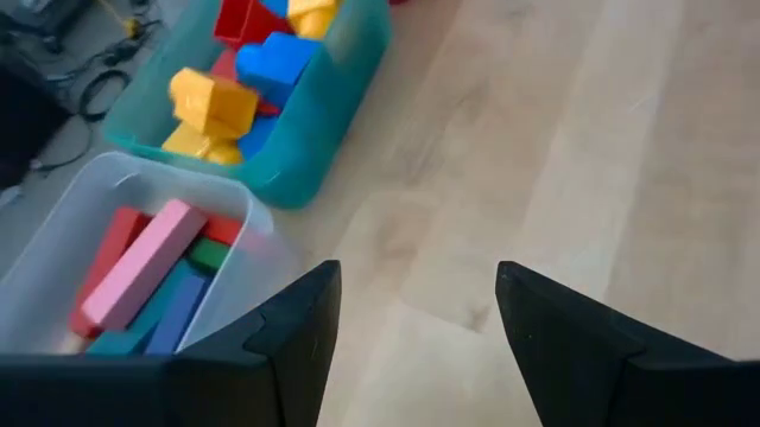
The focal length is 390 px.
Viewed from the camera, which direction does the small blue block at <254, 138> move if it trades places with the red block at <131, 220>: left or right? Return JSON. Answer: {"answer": "left"}
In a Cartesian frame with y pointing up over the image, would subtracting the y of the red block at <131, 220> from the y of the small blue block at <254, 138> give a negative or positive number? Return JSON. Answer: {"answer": "positive"}
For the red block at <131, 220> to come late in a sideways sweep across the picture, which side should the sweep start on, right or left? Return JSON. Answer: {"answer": "right"}
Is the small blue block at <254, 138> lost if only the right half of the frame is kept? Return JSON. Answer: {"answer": "yes"}
